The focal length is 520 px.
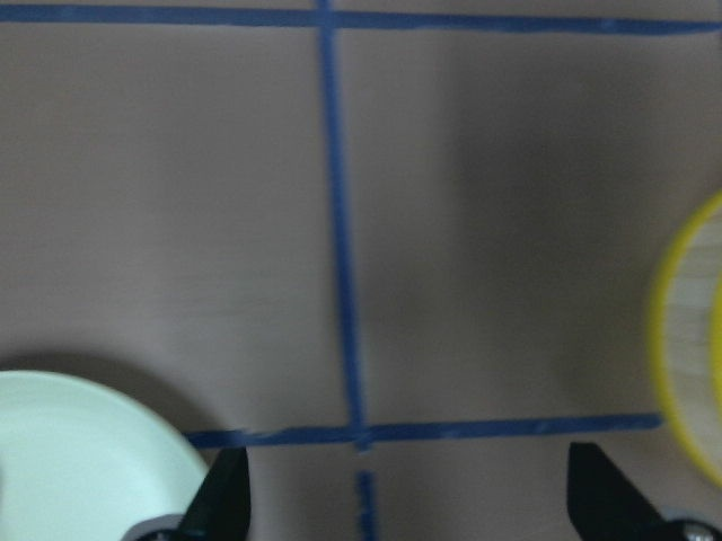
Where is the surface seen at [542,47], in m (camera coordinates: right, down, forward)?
(0.094, -0.119, 0.277)

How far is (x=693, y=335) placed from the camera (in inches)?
11.31

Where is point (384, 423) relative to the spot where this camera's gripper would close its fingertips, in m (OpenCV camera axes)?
(-0.001, 0.026, 0.129)

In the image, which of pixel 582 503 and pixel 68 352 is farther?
pixel 68 352

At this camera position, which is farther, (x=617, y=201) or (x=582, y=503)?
(x=617, y=201)

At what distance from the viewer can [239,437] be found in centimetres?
28.8

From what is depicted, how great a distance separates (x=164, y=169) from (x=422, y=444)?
0.677 ft

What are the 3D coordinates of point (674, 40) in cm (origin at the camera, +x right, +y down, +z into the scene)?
(16.6, -12.5, 27.9)

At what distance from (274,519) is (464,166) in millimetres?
221

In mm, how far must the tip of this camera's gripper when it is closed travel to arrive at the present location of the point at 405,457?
138

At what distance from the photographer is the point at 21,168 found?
283 mm

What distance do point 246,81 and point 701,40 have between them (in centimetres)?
24.4

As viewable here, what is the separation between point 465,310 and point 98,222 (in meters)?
0.205

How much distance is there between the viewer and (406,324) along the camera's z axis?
0.286 meters

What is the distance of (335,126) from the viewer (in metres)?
0.279

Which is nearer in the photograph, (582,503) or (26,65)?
(582,503)

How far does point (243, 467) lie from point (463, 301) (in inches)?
6.82

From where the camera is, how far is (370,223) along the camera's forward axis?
283 mm

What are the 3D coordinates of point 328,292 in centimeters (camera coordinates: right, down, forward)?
(-1.9, 1.1, 28.5)

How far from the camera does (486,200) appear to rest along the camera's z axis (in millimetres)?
283

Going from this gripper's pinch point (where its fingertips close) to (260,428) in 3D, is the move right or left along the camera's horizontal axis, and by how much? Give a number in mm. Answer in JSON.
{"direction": "left", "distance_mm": 70}

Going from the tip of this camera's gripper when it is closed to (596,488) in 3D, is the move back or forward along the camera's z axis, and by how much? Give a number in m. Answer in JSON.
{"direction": "back", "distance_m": 0.031}

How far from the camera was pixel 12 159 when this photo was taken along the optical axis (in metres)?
0.283

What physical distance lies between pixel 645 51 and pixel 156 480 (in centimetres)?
34.4

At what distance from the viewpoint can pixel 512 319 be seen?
28.7cm
